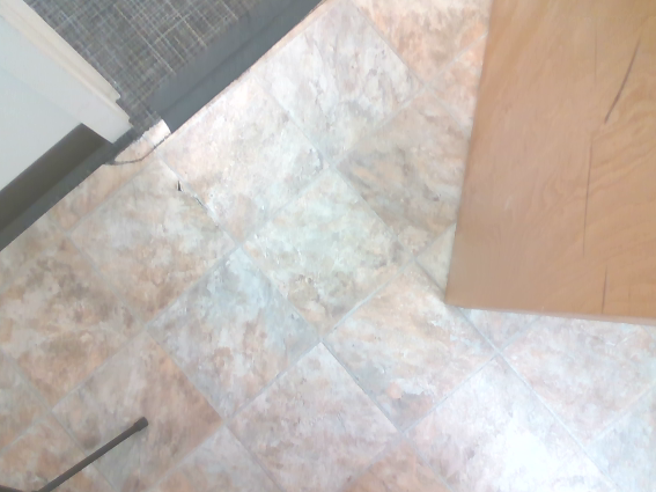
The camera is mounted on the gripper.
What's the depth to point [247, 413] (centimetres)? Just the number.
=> 113.1
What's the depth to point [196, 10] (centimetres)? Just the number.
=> 114.2
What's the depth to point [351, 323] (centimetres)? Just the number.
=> 113.7
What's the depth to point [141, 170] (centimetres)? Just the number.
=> 114.6
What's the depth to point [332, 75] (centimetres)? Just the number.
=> 115.3
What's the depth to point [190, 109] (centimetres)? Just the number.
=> 114.4
